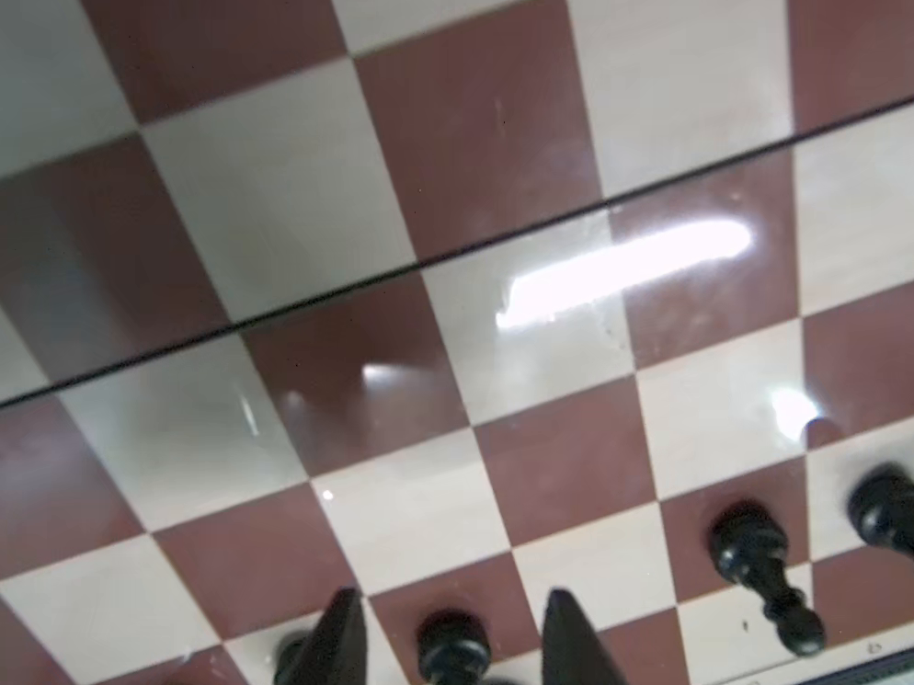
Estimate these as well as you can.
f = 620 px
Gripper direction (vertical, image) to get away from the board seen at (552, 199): down.
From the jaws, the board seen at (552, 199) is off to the right as seen in the photo.
